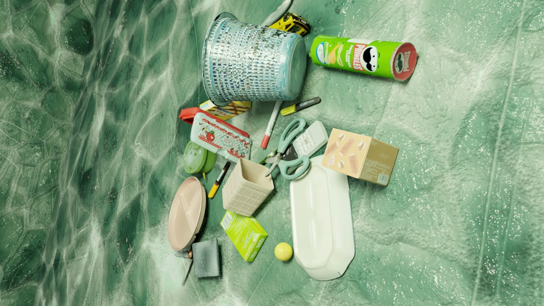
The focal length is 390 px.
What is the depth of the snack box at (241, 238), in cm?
100.2
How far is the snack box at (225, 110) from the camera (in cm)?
112.8
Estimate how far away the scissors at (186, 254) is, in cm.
115.2
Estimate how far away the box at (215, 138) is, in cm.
101.7
